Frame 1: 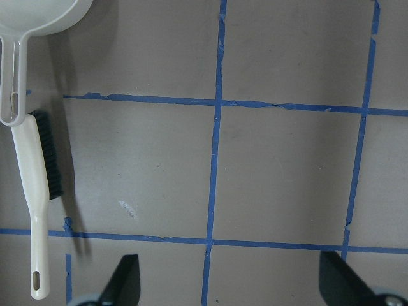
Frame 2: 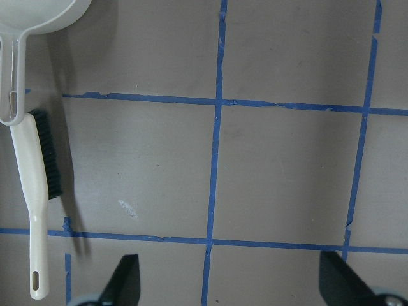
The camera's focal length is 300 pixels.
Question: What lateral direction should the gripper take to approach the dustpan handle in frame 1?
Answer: left

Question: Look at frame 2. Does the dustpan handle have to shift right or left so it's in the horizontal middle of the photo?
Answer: right

